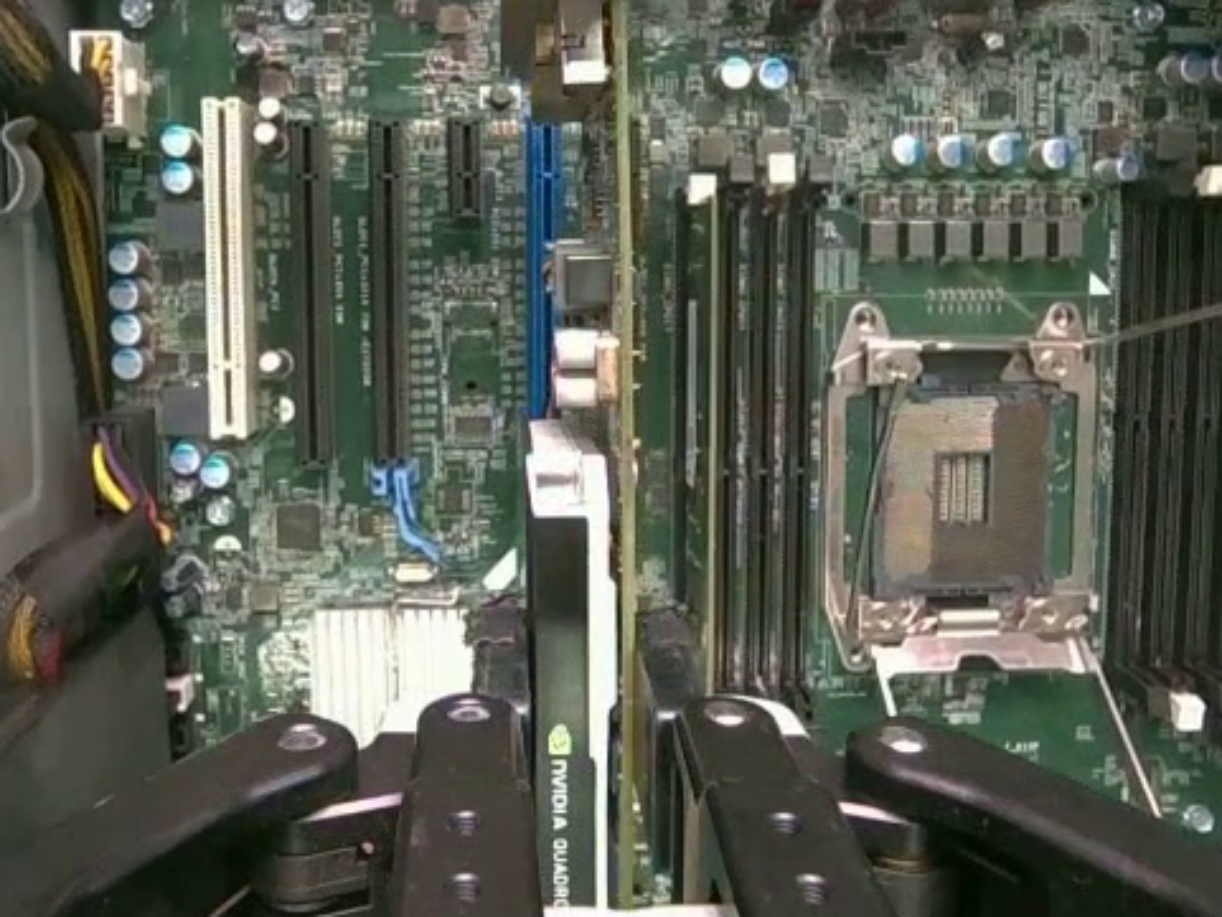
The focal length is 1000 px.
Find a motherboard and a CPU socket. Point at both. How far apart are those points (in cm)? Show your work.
Motherboard: pixel (397, 301), depth ≈ 25.9 cm
CPU socket: pixel (959, 506), depth ≈ 27.5 cm
Difference in the image plane ≈ 16.3 cm
Depth difference = 27.5 - 25.9 = 1.6 cm
Distance = √(difference in the image plane² + depth difference²) = √(16.3² + 1.6²) = 16.4 cm
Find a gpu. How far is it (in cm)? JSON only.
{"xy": [570, 582], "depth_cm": 13.3}
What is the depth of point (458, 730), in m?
0.106
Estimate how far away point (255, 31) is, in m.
0.258
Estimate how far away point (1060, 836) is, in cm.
8.4
